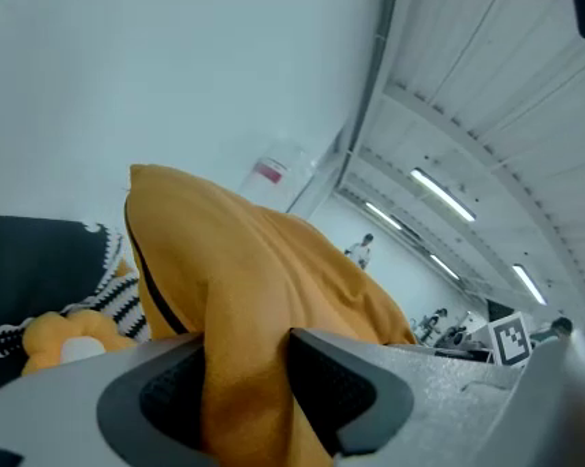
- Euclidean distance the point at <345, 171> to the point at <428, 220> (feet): 7.7
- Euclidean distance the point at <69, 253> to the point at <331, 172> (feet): 13.5
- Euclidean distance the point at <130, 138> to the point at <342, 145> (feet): 12.5
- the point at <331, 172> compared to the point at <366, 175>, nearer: point at <331, 172>
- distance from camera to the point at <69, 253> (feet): 1.1
